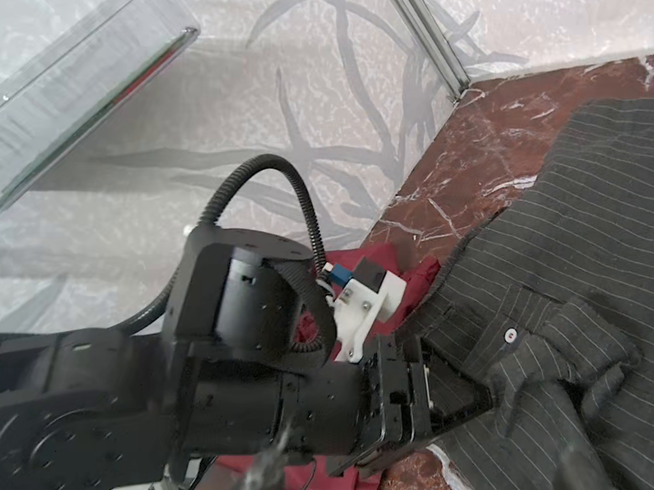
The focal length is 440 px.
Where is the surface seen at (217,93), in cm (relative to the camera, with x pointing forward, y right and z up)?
(60.9, -13.6, 18.8)

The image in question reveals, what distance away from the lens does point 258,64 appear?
0.624 m

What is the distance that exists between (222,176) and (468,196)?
1.083 feet

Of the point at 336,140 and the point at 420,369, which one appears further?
the point at 336,140

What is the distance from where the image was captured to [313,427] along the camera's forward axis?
283 millimetres

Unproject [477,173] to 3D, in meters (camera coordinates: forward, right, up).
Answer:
(0.546, 0.197, 0.088)

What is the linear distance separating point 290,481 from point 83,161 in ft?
1.317

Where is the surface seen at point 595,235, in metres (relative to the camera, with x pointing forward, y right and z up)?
(0.358, 0.242, 0.008)

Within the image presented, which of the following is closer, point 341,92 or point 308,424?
point 308,424

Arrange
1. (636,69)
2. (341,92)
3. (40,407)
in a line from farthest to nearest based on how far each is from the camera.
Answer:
(341,92)
(636,69)
(40,407)

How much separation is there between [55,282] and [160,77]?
0.253 meters

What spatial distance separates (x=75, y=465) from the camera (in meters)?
0.234

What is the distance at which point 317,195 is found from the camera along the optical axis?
69.3 cm

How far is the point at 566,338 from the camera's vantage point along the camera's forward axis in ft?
1.083

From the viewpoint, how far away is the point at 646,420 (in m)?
0.260

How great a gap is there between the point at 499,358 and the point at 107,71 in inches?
17.03

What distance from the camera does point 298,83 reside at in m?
0.651

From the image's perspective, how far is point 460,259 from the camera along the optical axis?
1.513 feet

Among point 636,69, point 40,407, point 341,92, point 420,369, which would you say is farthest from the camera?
point 341,92

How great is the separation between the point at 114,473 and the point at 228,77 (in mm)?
484

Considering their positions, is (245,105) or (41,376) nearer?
(41,376)

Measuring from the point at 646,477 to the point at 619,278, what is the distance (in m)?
0.145

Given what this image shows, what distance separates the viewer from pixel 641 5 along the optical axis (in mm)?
440
